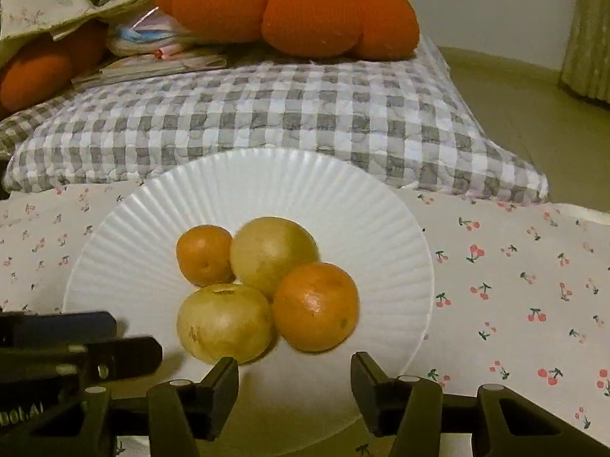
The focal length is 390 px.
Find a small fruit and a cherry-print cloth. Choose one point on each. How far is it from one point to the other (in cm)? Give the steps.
Small fruit: at (316, 306), depth ≈ 17.8 cm
Cherry-print cloth: at (583, 315), depth ≈ 21.7 cm
Offset across the image ≈ 19.6 cm
Depth offset = 21.7 − 17.8 = 3.9 cm
Distance = √(offset across the image² + depth offset²) = √(19.6² + 3.9²) = 20.0 cm
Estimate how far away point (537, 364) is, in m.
0.199
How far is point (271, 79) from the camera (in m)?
0.364
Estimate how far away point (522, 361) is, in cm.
20.2
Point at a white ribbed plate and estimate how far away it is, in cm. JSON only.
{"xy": [295, 399], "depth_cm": 16.4}
